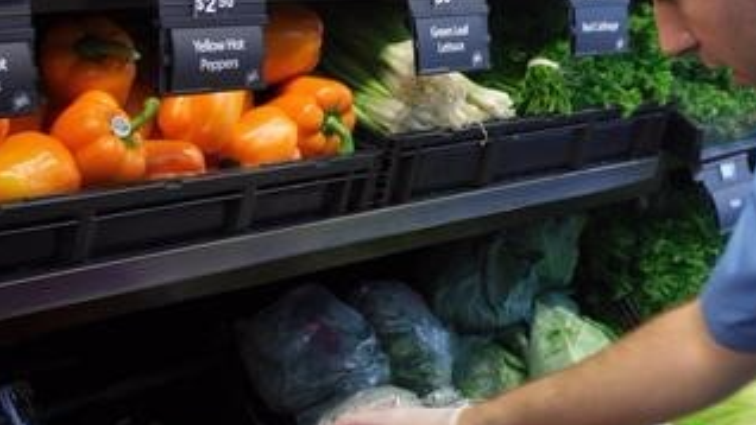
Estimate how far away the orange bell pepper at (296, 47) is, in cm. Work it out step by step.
Opposite edges: (281, 7), (281, 85)
Real size ≈ 13.3 cm
Apparent size = 85 − 7 = 78 px
Focal length ≈ 1610 px
Distance = focal length × real size / apparent size = 1610 × 13.3 / 78 = 274.5 cm
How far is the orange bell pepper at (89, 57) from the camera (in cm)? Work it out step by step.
Opposite edges: (38, 59), (139, 59)
Real size ≈ 15.1 cm
Apparent size = 139 − 38 = 101 px
Distance = focal length × real size / apparent size = 1610 × 15.1 / 101 = 240.7 cm
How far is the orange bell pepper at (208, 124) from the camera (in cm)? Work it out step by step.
Opposite edges: (158, 106), (250, 106)
Real size ≈ 14.0 cm
Apparent size = 250 − 158 = 92 px
Distance = focal length × real size / apparent size = 1610 × 14.0 / 92 = 245.0 cm
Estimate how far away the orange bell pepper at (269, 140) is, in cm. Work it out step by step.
Opposite edges: (231, 138), (298, 138)
Real size ≈ 10.4 cm
Apparent size = 298 − 231 = 67 px
Distance = focal length × real size / apparent size = 1610 × 10.4 / 67 = 249.9 cm
